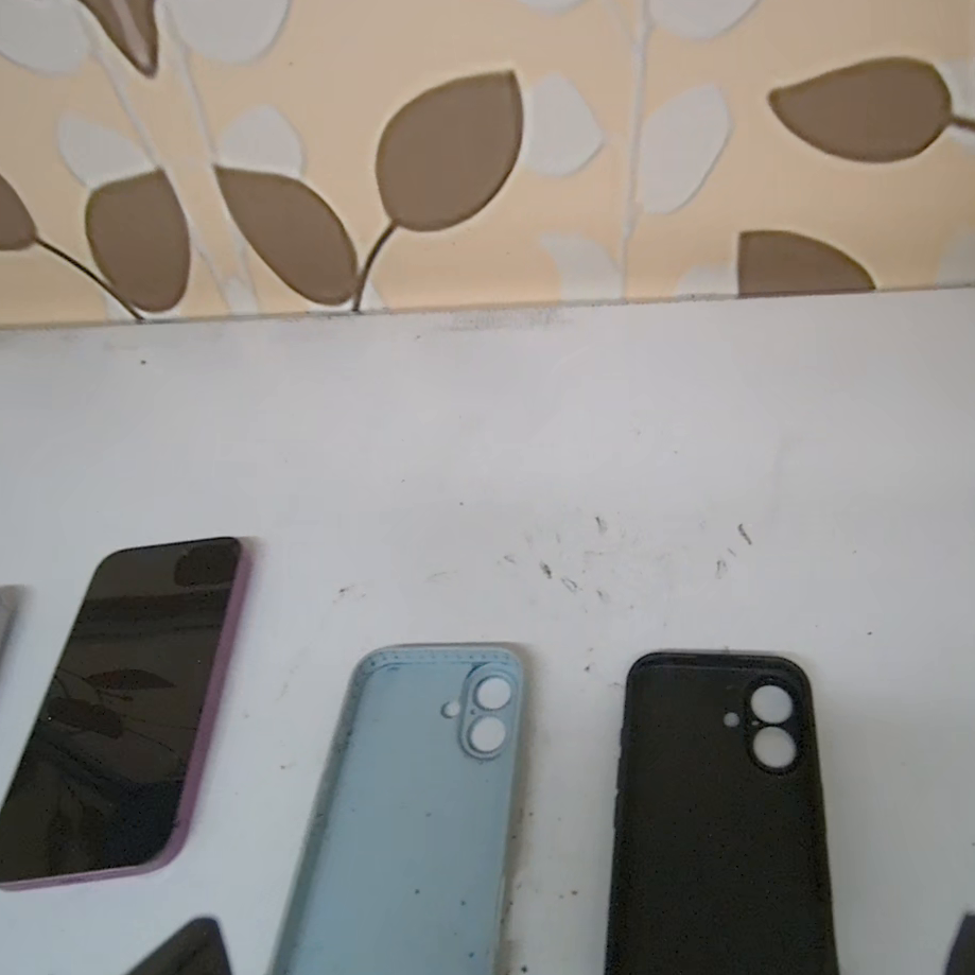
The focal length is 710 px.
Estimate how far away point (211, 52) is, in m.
0.41
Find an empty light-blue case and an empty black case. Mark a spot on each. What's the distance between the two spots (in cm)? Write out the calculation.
Empty light-blue case: pixel (414, 882), depth ≈ 25.4 cm
Empty black case: pixel (721, 892), depth ≈ 24.5 cm
Gap across the image ≈ 10.8 cm
Depth gap = 25.4 - 24.5 = 0.9 cm
Distance = √(gap across the image² + depth gap²) = √(10.8² + 0.9²) = 10.8 cm
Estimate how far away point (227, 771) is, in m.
0.29
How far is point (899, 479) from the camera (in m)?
0.37
